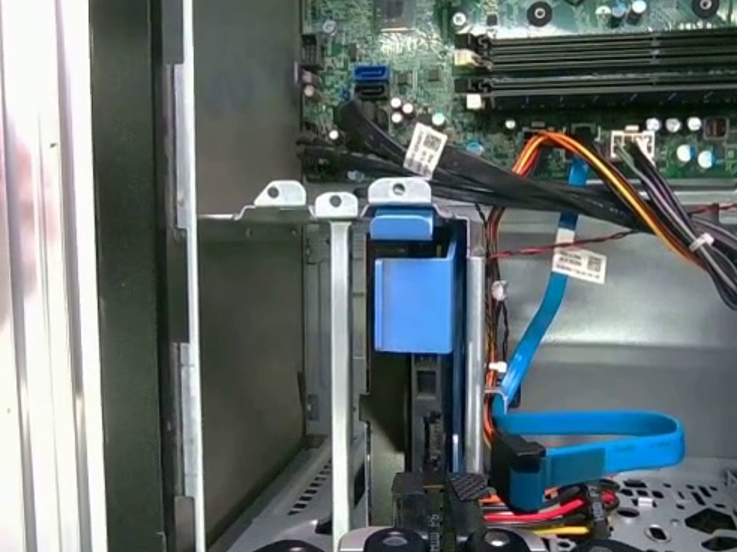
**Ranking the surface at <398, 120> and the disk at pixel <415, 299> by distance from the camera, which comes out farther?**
The more distant is the surface at <398, 120>.

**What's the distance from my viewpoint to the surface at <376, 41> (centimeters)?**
Looks like 30.1 centimeters.

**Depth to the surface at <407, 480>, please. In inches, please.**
Somewhere near 6.5 inches.

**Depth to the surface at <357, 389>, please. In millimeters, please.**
Around 175 millimeters.

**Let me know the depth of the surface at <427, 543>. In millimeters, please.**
Its depth is about 108 millimeters.

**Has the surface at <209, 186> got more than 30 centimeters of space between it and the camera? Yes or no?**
No

